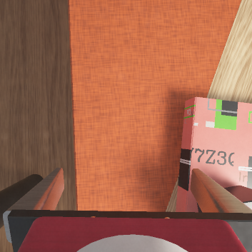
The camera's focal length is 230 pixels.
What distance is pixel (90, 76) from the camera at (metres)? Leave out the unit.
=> 0.272
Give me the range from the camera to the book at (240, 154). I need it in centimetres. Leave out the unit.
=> 25.7
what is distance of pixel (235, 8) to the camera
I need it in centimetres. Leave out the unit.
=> 30.0
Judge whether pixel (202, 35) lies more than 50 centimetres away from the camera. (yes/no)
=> No
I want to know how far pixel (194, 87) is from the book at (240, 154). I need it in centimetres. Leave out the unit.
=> 9.4
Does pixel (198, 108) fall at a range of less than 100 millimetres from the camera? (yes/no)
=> No
